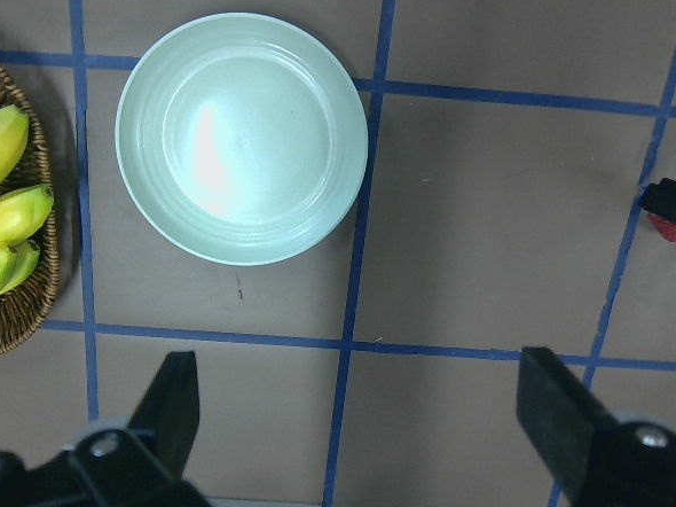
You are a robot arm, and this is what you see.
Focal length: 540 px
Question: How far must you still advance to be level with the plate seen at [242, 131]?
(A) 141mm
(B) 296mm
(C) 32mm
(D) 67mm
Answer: B

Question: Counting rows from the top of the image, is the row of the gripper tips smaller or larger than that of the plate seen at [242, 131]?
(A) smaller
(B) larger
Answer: B

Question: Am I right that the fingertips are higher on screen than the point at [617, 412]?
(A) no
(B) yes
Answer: B

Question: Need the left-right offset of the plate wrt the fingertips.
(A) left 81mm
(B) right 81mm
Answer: A

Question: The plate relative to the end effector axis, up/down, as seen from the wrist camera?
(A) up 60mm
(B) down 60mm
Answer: A

